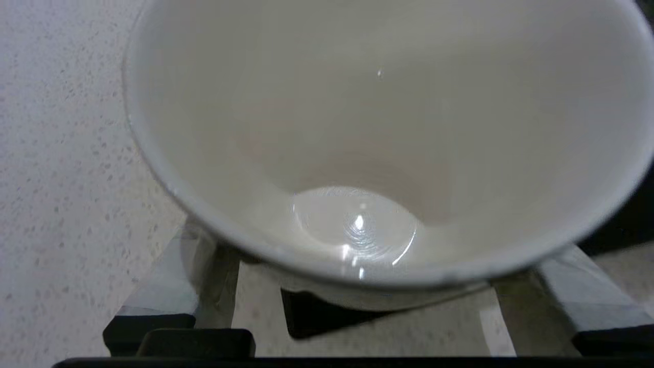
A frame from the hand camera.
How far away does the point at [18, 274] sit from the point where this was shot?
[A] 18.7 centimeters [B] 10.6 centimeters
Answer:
A
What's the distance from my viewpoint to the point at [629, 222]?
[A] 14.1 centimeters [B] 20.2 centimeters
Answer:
A
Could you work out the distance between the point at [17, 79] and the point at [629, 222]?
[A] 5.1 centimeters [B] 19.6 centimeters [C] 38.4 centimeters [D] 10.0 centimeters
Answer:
C
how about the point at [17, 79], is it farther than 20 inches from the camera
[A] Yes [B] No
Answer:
B
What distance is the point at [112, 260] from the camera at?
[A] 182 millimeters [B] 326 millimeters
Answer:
A
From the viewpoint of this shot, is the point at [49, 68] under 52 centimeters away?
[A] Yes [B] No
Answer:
A
